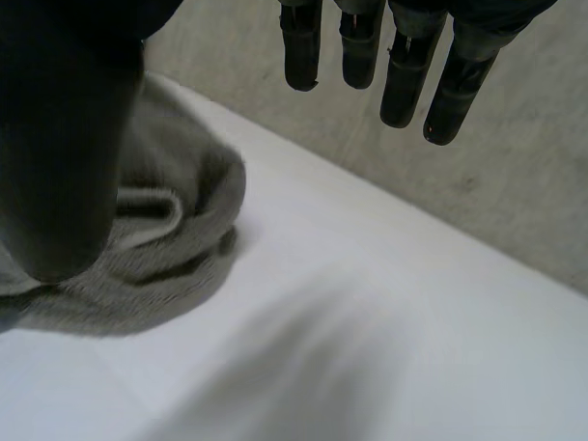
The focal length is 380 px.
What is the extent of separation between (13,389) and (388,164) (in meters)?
0.58

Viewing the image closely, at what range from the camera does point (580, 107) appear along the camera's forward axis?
0.50m

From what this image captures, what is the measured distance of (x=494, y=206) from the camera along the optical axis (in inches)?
22.97

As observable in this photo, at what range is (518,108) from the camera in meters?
0.54

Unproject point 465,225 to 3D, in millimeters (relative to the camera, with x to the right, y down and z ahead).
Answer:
(274, 8, 612)

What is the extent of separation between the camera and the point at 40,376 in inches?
10.09

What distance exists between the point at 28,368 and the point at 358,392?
249mm

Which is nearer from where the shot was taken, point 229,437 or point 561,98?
point 229,437

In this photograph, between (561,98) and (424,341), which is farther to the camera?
(561,98)

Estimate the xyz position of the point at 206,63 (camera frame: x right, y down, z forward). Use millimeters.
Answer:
(-190, -339, 813)

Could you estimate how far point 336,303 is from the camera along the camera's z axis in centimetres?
38.9

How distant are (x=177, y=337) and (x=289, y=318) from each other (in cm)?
10.3

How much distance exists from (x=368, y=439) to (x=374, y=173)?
46.9 centimetres

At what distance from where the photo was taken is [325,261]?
17.27 inches

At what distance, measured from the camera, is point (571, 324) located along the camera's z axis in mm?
480

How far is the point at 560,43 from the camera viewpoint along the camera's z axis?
499 mm

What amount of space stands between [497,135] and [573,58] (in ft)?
0.40

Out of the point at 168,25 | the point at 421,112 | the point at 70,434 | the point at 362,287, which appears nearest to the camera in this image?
the point at 70,434

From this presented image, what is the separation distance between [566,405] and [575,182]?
11.97 inches

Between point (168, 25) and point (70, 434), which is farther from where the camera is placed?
point (168, 25)

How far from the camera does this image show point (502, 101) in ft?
1.80

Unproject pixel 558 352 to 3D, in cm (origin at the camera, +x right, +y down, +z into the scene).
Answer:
(29.6, 14.8, 42.9)

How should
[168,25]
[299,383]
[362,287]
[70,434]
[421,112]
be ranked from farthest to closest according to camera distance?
[168,25]
[421,112]
[362,287]
[299,383]
[70,434]
